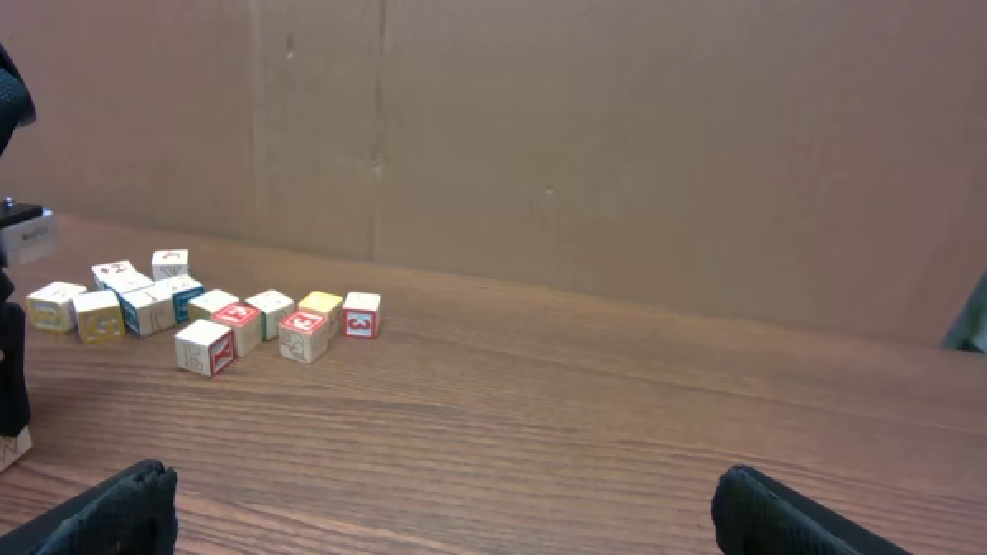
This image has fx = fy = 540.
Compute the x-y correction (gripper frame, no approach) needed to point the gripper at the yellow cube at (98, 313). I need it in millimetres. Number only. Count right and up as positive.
-292, -119
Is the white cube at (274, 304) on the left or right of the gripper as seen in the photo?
left
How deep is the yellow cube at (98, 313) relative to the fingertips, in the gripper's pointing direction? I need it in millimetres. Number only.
309
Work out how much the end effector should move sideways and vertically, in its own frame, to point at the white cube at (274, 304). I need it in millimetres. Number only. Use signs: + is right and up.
-160, -126
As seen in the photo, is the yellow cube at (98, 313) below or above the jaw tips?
above
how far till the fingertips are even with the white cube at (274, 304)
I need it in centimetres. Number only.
34.0
